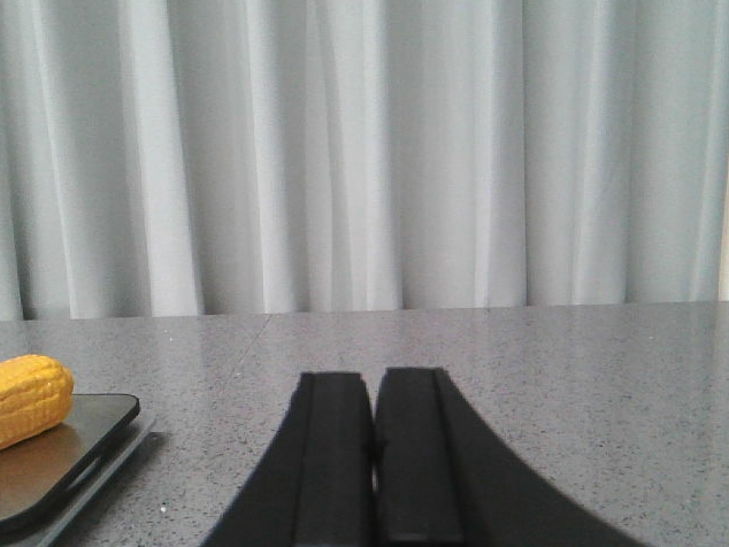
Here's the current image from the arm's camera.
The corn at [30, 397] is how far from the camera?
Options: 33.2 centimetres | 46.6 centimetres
33.2 centimetres

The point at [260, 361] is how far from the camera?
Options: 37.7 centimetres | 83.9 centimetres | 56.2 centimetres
56.2 centimetres

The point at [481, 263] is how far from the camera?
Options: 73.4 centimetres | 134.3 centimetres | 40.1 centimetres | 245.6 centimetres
73.4 centimetres

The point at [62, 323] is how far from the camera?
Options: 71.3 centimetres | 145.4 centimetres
71.3 centimetres

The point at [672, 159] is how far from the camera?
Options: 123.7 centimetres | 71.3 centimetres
71.3 centimetres

